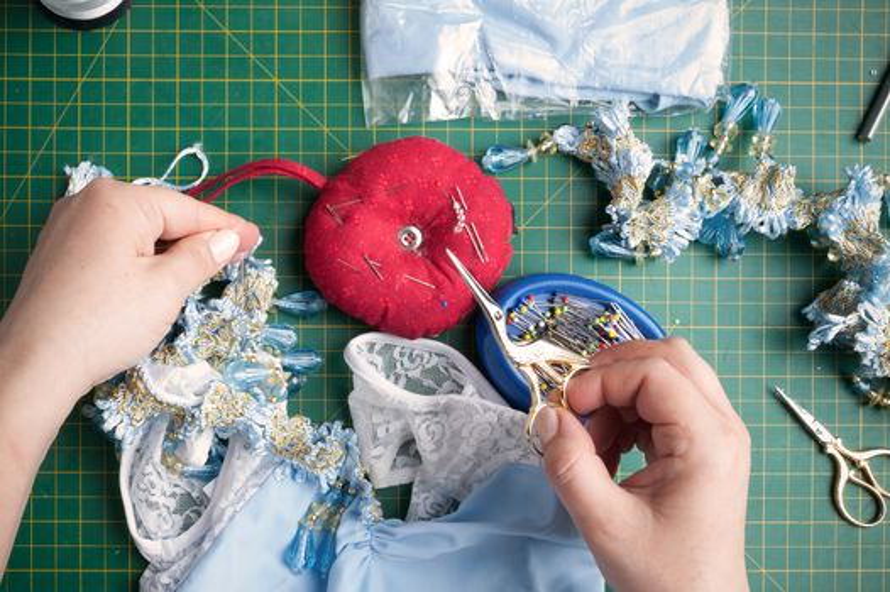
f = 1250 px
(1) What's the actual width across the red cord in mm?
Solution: 7 mm.
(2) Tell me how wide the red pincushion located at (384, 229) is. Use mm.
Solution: 88 mm.
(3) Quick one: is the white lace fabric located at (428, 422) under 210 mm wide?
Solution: Yes.
